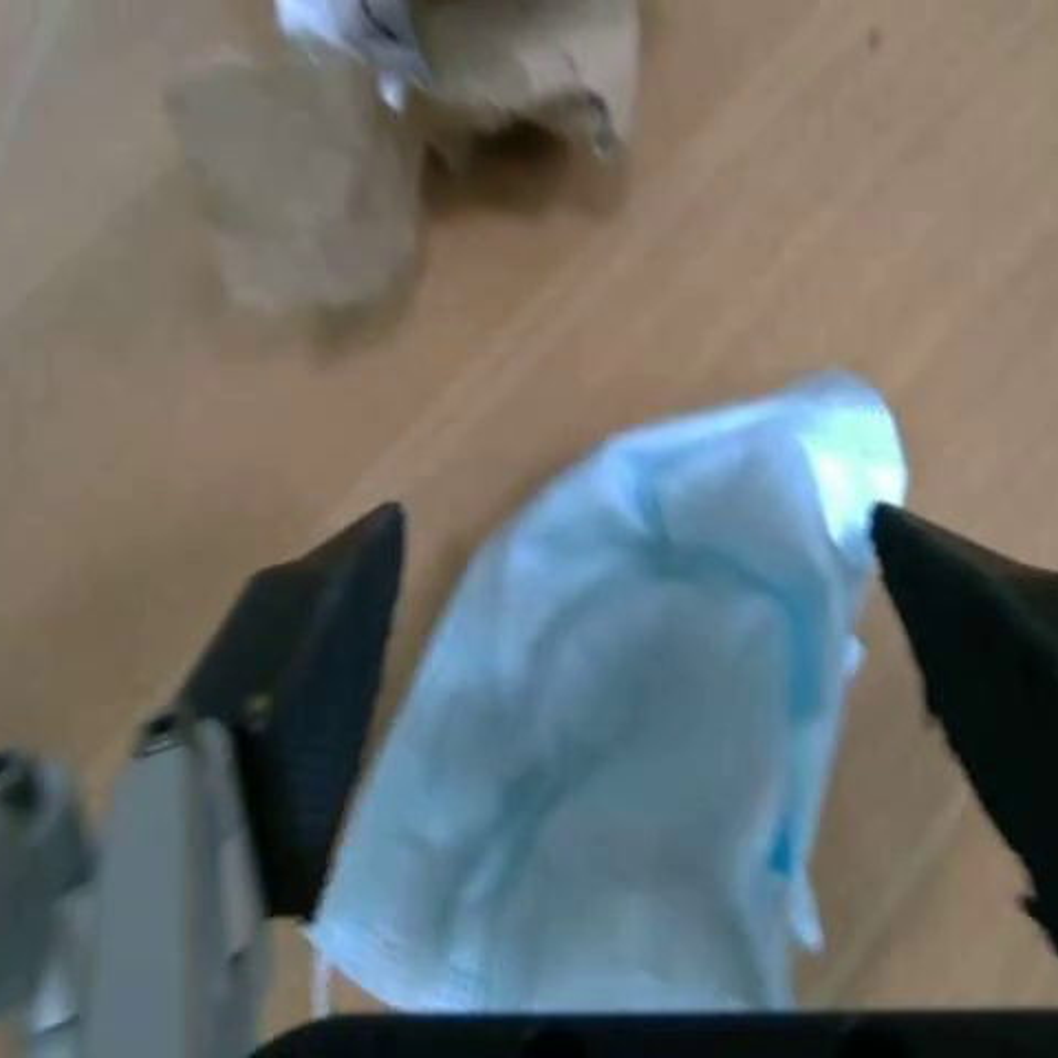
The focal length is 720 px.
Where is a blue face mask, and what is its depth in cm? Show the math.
Location: (585, 821)
Opposite edges: (426, 654), (836, 731)
Span in the image = sqrt((836 - 426)^2 + (731 - 654)^2) = 417 px
Real span ≈ 9.8 cm
Distance from the camera = focal length * real span / span in the image = 720 * 9.8 / 417 = 16.9 cm
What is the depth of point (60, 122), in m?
0.313
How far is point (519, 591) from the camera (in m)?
0.178
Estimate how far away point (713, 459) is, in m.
0.173
